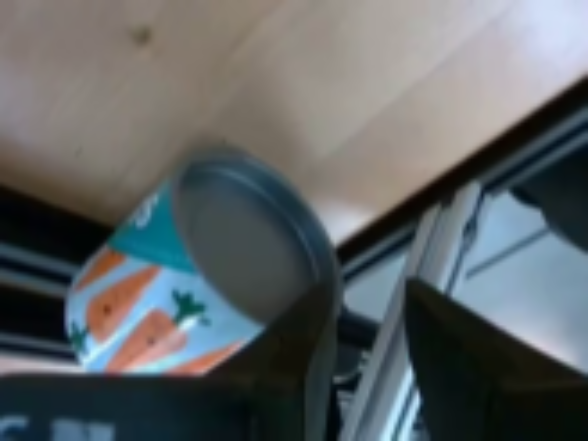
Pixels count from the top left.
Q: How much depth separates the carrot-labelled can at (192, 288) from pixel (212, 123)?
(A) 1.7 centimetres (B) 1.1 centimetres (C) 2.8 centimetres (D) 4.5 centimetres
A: C
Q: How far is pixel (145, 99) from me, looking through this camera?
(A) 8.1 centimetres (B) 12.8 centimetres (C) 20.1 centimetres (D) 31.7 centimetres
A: B
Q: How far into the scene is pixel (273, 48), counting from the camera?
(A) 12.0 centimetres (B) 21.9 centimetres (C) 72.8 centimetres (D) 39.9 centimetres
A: A
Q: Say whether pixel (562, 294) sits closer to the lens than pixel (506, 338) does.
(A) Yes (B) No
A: B
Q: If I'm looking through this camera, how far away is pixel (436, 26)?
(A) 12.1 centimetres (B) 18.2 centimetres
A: A
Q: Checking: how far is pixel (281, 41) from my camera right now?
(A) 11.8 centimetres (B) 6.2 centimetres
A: A
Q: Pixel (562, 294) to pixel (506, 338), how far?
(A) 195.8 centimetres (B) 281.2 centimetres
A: A
